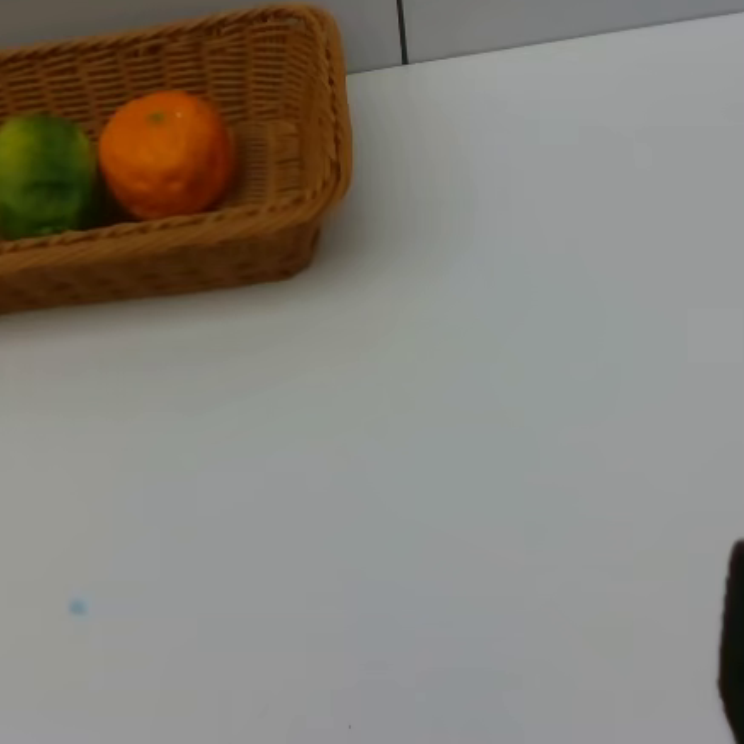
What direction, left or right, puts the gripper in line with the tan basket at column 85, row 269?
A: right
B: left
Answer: B
